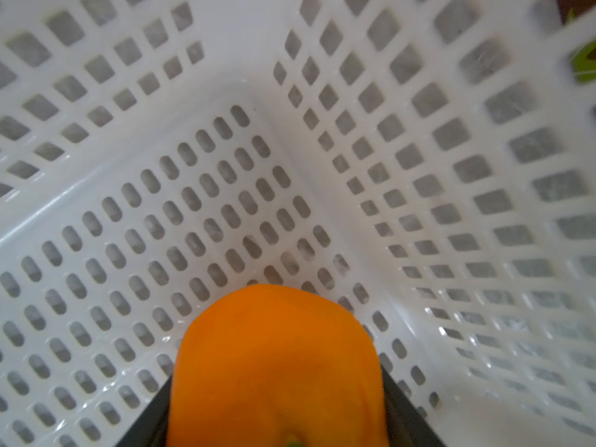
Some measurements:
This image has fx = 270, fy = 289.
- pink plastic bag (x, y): no pink plastic bag visible
